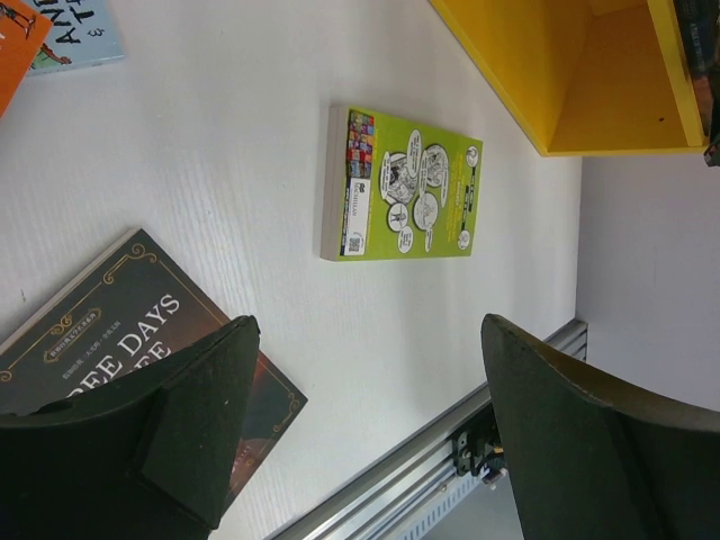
Which of the green book at [403, 177] or the blue book at [83, 38] would come nearer the other if slid leftward in the camera's view?
the green book
Seen from the wrist camera, if the orange book at [24, 27] were carried over to a box held by the gripper, which way would the orange book at [24, 27] move, right or left?
right
With sorted(objs, key=lambda o: o.x), would the dark paperback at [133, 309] appear before or after a detection at the image's centre column?
before
If the orange book at [24, 27] were put where the green book at [403, 177] is and the green book at [403, 177] where the orange book at [24, 27] is, would the green book at [403, 177] be moving away from the camera?
no
Towing the orange book at [24, 27] and the green book at [403, 177] away from the lens together, is the green book at [403, 177] the trailing one?
no
If this photo were rotated 90 degrees counterclockwise, would the orange book at [24, 27] end up above or below the dark paperback?
below
